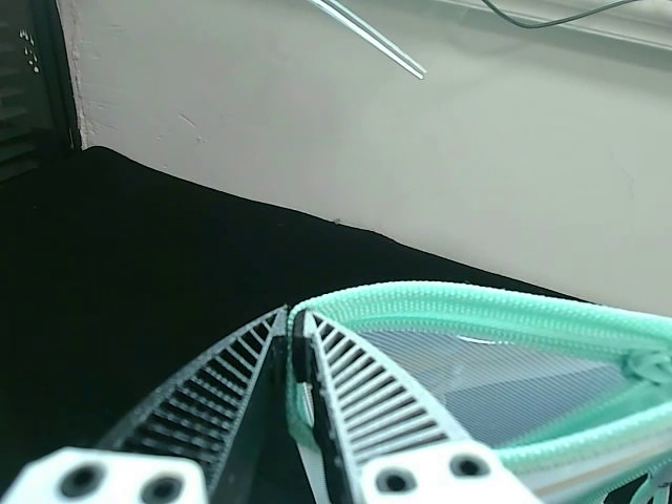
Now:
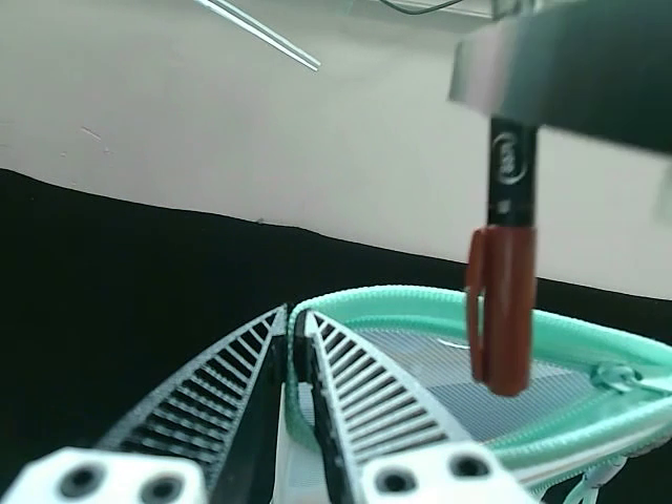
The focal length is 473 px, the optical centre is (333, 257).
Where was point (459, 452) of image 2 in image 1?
on the gripper
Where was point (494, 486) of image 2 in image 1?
on the gripper
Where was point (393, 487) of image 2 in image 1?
on the gripper
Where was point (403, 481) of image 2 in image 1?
on the gripper
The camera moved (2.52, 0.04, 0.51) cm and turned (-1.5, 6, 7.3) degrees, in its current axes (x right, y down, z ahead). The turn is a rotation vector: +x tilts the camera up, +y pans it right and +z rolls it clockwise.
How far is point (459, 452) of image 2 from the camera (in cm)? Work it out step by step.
Same point in image 1: it moves with the camera, so can't triangulate
Depth ≈ 7.7 cm
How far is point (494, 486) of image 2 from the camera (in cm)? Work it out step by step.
Same point in image 1: it moves with the camera, so can't triangulate
Depth ≈ 7.0 cm
